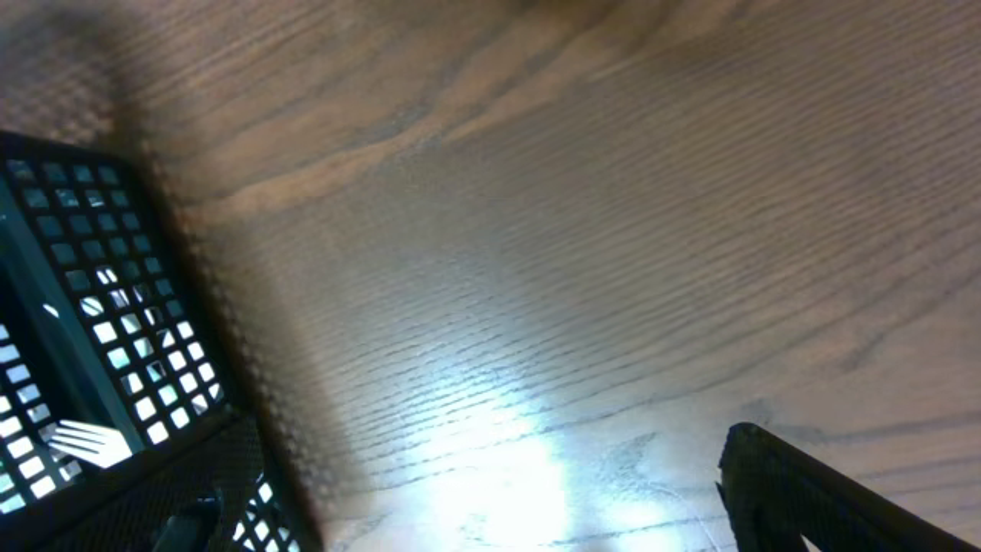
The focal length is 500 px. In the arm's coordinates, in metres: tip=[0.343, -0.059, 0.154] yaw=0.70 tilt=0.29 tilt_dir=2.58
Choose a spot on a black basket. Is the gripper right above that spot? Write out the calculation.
Black basket: pixel (114, 361)
Where the gripper would land: (516, 292)
Offset right in the picture ≈ -0.165 m
Offset up in the picture ≈ -0.019 m
Picture right, in the arm's axes = (cos(yaw), sin(yaw)) = (cos(0.70), sin(0.70)) = (0.765, 0.644)
Picture up, in the arm's axes = (-sin(yaw), cos(yaw)) = (-0.644, 0.765)
Move = offset right × picture right + offset up × picture up = -0.165 × (0.765, 0.644) + (-0.019) × (-0.644, 0.765) = (-0.114, -0.121) m
Goal = tip + move = (0.343, -0.059) + (-0.114, -0.121) = (0.229, -0.180) m
Distance to move = √((-0.114)² + (-0.121)²) = 0.166 m
Lined up (within 0.02 m)? 0.166 ≥ 0.02, so no
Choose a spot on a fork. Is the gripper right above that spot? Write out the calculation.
Fork: pixel (94, 443)
Where the gripper would land: (516, 292)
Offset right in the picture ≈ -0.236 m
Offset up in the picture ≈ -0.089 m
Picture right, in the arm's axes = (cos(yaw), sin(yaw)) = (cos(0.70), sin(0.70)) = (0.765, 0.644)
Picture up, in the arm's axes = (-sin(yaw), cos(yaw)) = (-0.644, 0.765)
Move = offset right × picture right + offset up × picture up = -0.236 × (0.765, 0.644) + (-0.089) × (-0.644, 0.765) = (-0.123, -0.220) m
Goal = tip + move = (0.343, -0.059) + (-0.123, -0.220) = (0.220, -0.279) m
Distance to move = √((-0.123)² + (-0.220)²) = 0.252 m
Lined up (within 0.02 m)? 0.252 ≥ 0.02, so no
